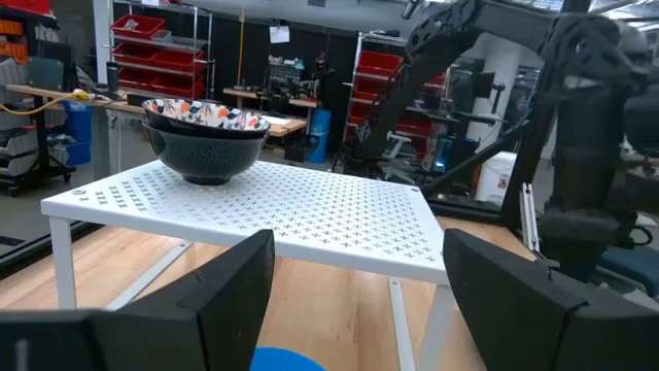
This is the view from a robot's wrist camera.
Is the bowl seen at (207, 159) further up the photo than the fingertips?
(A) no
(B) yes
B
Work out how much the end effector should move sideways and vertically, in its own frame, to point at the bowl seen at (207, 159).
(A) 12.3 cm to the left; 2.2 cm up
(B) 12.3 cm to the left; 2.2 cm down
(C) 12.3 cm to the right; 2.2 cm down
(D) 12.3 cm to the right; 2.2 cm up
B
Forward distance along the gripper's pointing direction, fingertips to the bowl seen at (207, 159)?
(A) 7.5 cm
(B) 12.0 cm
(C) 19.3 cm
C
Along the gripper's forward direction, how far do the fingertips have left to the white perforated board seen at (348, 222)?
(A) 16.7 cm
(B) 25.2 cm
A
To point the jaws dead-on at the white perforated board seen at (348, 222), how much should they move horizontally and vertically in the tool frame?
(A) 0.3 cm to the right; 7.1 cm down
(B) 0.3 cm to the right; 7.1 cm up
A
